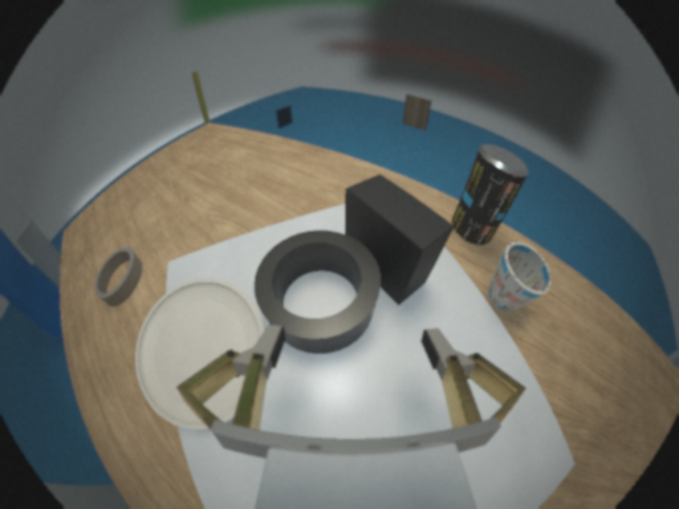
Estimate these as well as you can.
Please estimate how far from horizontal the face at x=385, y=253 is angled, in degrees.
90

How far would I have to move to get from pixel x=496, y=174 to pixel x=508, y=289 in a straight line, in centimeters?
12

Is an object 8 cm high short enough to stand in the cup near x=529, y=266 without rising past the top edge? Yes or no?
no

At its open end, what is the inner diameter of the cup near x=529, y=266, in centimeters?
6

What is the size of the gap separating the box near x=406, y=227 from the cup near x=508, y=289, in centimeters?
7

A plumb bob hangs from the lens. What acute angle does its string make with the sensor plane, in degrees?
52

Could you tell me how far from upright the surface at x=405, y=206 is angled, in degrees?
90

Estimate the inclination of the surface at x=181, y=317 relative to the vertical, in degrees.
90

